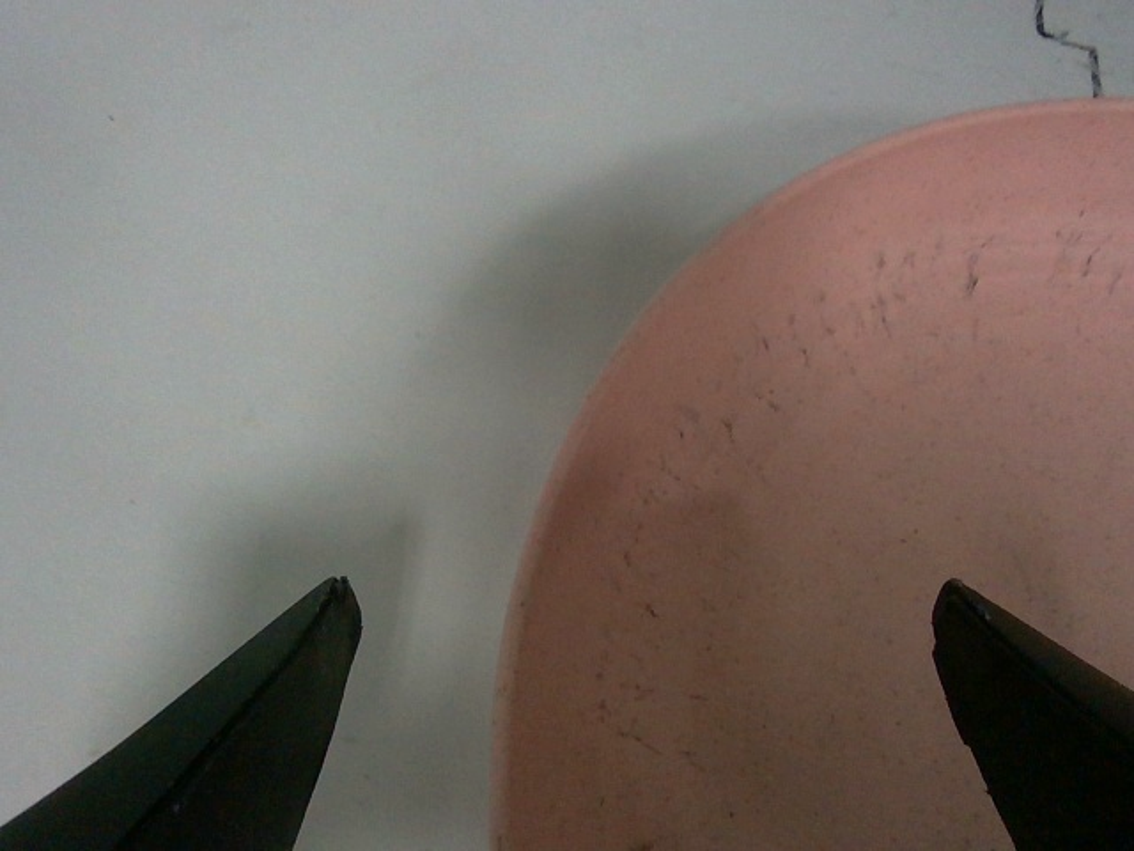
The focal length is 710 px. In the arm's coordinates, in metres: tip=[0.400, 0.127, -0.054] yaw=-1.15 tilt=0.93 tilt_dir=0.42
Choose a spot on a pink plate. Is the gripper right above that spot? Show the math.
Pink plate: at (869, 406)
Going straight down, the gripper lands at: (616, 606)
Gap right in the picture: about 0.050 m
Gap up in the picture: about 0.040 m
Picture right, in the arm's axes = (cos(yaw), sin(yaw)) = (cos(-1.15), sin(-1.15)) = (0.408, -0.913)
Picture up, in the arm's axes = (-sin(yaw), cos(yaw)) = (0.913, 0.408)
Move = gap right * picture right + gap up * picture up = 0.050 * (0.408, -0.913) + 0.040 * (0.913, 0.408) = (0.057, -0.029) m
Target = tip + move = (0.400, 0.127) + (0.057, -0.029) = (0.457, 0.098) m
Distance to move = sqrt(0.057^2 + (-0.029)^2) = 0.064 m
Lined up (within 0.02 m)? 0.064 >= 0.02, so no
